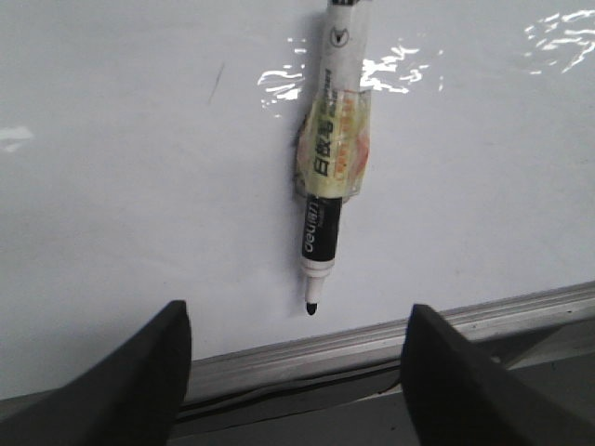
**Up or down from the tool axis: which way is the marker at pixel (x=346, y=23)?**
up

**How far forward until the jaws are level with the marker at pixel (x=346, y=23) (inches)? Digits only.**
2.7

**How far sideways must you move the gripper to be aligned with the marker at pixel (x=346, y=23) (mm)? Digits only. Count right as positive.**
17

